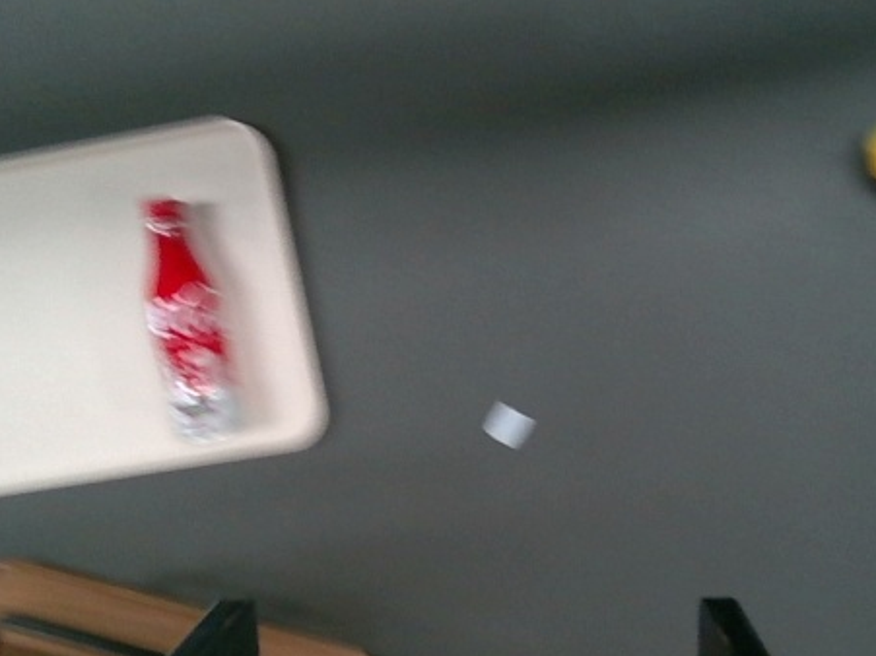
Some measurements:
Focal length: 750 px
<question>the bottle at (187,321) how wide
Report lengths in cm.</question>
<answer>Around 5.4 cm, I'd say.</answer>
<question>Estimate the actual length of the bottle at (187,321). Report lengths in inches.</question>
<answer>Probably 7.3 in.</answer>
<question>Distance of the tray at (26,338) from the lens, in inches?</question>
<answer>About 24.6 in.</answer>
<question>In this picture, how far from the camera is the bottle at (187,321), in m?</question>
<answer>Around 0.571 m.</answer>
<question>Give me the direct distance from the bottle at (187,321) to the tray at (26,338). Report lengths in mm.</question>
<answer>approx 169 mm</answer>
